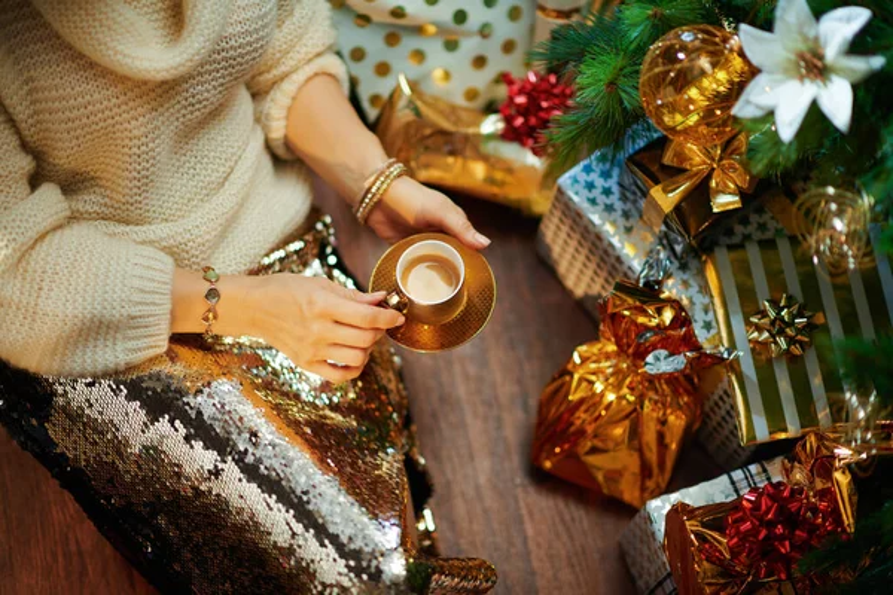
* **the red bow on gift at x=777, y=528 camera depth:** 114cm.
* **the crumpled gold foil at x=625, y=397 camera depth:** 135cm.
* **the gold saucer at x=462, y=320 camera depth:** 117cm.
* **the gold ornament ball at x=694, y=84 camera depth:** 102cm.
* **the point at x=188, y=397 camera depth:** 108cm.
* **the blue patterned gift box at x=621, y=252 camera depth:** 137cm.
